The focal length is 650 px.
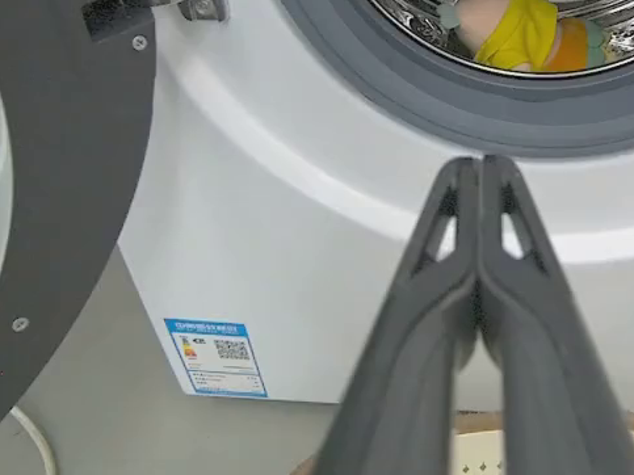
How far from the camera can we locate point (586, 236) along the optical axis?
43.9 cm

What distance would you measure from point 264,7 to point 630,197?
270mm

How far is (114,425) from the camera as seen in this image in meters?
0.703

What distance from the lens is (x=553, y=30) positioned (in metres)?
0.541

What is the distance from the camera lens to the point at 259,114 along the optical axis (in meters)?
0.443

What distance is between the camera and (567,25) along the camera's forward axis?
566 millimetres

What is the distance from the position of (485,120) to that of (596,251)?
0.129 meters

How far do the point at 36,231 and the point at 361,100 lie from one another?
0.621 feet

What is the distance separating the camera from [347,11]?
38.7 centimetres

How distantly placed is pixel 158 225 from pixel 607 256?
12.75 inches

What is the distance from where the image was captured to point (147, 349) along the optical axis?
755 mm

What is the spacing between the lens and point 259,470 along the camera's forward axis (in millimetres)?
642

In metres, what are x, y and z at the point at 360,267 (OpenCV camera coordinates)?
(0.031, 0.022, 0.496)

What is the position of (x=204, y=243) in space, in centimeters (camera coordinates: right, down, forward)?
(-8.0, 0.2, 51.5)

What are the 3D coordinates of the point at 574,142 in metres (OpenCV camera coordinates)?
(0.164, -0.060, 0.394)

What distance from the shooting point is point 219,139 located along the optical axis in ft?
1.444

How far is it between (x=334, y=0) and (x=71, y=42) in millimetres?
139

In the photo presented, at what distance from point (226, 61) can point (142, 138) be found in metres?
0.076
